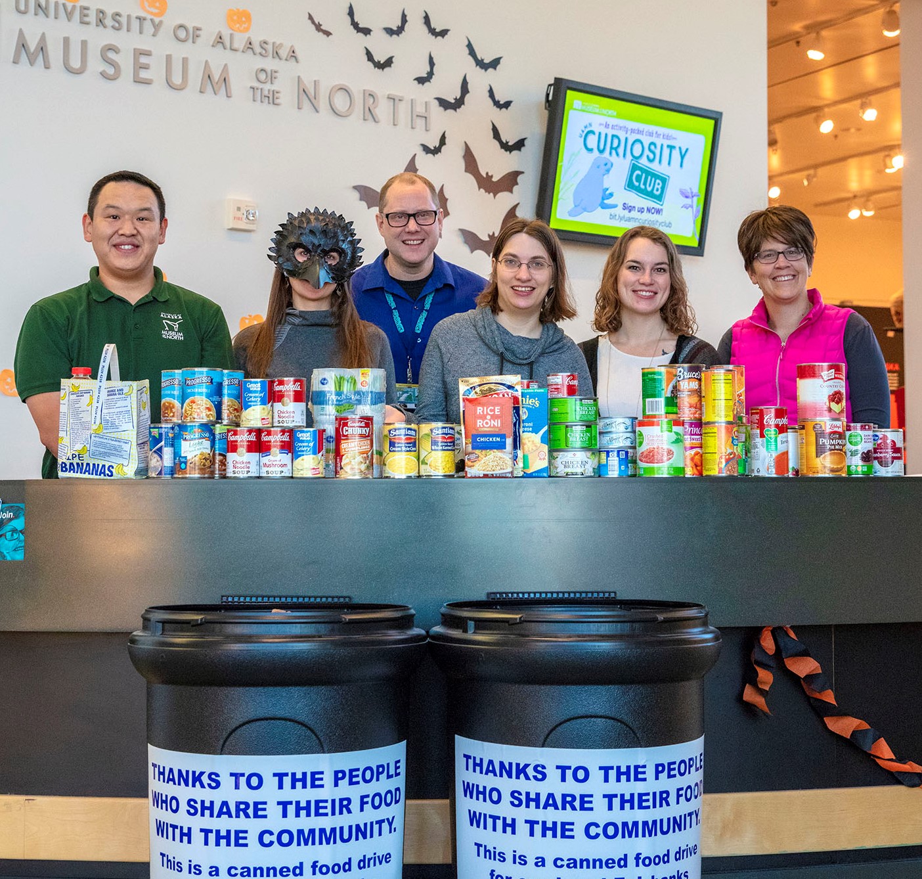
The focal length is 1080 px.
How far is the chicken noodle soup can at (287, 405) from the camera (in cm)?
214.6
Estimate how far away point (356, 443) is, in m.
2.150
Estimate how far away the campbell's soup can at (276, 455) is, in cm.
213.5
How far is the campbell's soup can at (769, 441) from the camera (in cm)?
230.5
